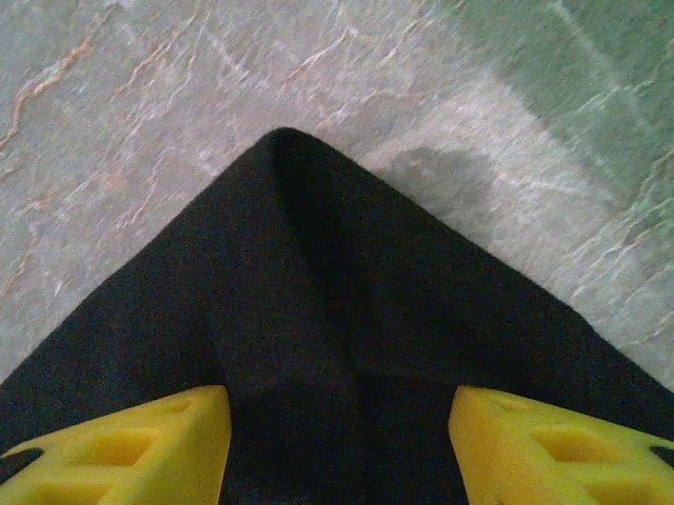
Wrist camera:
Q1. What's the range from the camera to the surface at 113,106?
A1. 101 millimeters

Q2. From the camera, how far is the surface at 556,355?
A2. 84 millimeters

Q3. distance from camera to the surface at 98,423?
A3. 72 millimeters

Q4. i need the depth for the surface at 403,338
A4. 89 millimeters

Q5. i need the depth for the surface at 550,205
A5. 85 millimeters

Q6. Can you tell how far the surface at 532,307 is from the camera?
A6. 85 millimeters

